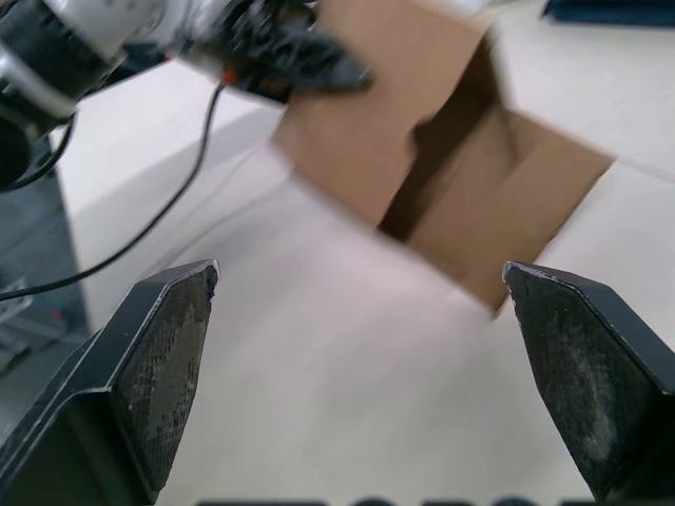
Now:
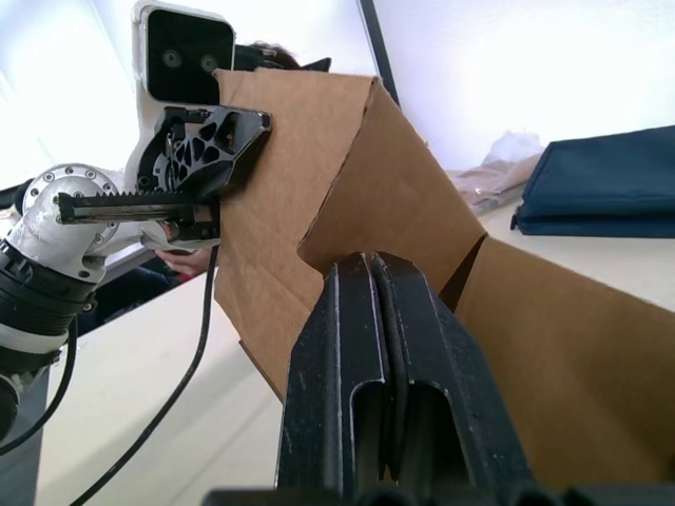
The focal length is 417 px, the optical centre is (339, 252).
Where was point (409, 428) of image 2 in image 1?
on the gripper
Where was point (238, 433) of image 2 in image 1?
[258, 174]
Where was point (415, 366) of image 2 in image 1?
on the gripper
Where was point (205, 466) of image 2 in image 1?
[228, 198]
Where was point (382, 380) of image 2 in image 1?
on the gripper
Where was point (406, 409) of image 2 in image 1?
on the gripper
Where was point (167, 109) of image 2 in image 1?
out of view
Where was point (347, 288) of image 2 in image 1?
on the gripper
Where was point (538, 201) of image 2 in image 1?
out of view
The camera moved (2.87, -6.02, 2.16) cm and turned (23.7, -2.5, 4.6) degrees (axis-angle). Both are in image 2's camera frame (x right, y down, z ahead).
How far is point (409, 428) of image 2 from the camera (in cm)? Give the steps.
In image 1: it moves with the camera, so can't triangulate
Depth by eye ≈ 6.2 cm
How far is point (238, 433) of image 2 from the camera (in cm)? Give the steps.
In image 1: (258, 174)
Lens distortion: small
Corrected for the turn = (258, 174) rotated by (-23.7, 2.5, -4.6) degrees = (277, 355)
Disparity in y = 355 - 433 = -78 px
Pixels from centre = 355 - 252 = 103 px
Depth = (focal length · move down - pixels from centre · move ahead) / disparity = (417 · (-6.02) - 103 · 2.16) / (-78) = (-2510.34 - 222.48) / (-78) = -2732.82 / (-78) = 35.0 cm
